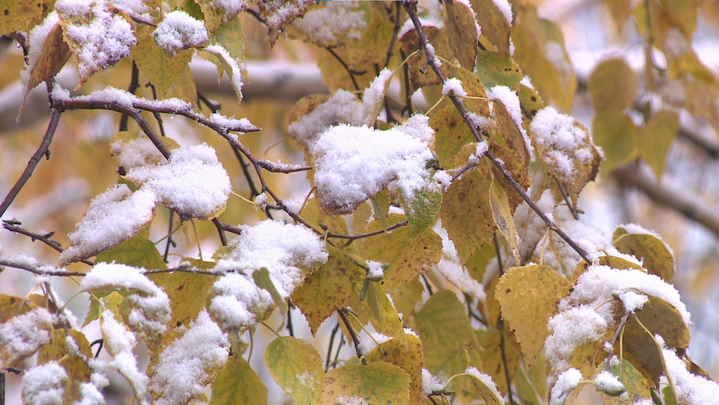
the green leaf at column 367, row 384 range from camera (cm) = 39.2
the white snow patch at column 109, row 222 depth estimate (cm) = 36.6
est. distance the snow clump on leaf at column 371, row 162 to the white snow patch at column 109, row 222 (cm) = 12.6
